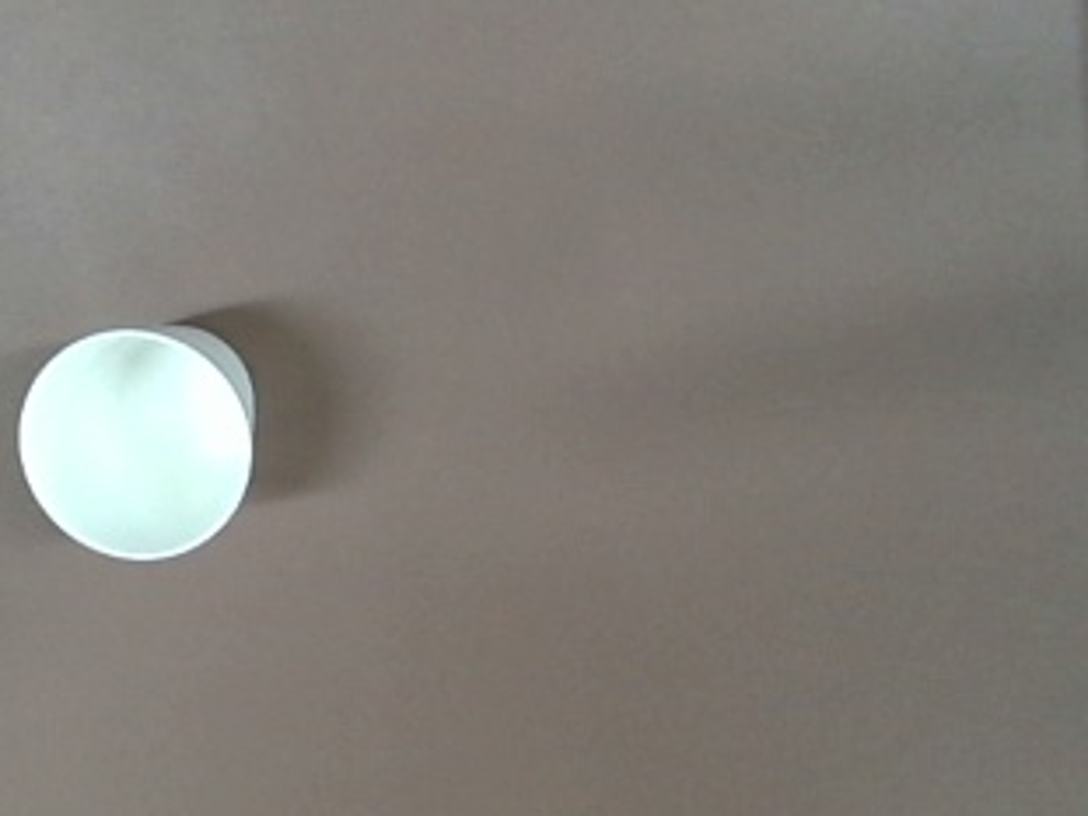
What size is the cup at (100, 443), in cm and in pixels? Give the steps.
True span ~ 7.6 cm
Endpoints: (19, 443), (250, 443)
Span in the image = 250 - 19 = 231 px
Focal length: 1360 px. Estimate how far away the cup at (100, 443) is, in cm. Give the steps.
Depth = focal length * true span / span in the image = 1360 * 7.6 / 231 = 44.7 cm
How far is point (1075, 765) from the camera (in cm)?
54.0
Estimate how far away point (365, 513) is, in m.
0.530
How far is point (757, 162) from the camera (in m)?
0.499
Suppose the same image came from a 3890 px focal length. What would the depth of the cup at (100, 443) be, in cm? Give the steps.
Depth = focal length * true span / span in the image = 3890 * 7.6 / 231 = 128.0 cm
